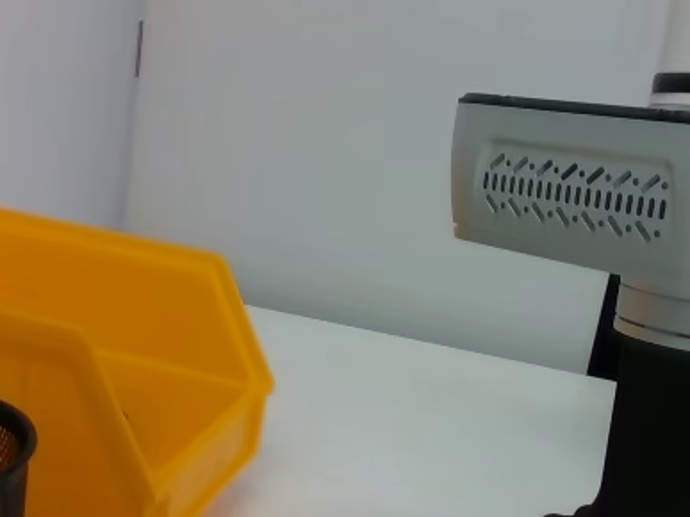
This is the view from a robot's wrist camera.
<question>What is the distance between the camera and the spot at [466, 414] in millimeters? Just the number.</question>
<answer>693</answer>
<question>I need to know: is the spot at [134, 254] nearer the camera than the spot at [583, 293] is? Answer yes or no.</question>
<answer>yes</answer>
<question>How do the spot at [95, 68] and the spot at [102, 385] compare, which is closer to the camera?</question>
<answer>spot at [102, 385]</answer>
<question>How much distance lies between the spot at [466, 414] and the spot at [134, 254], point to point in millimeters? Just the number.</question>
<answer>262</answer>
<question>what depth is the spot at [350, 387] at
Report lengths in millimeters. Just the number.</question>
<answer>711</answer>
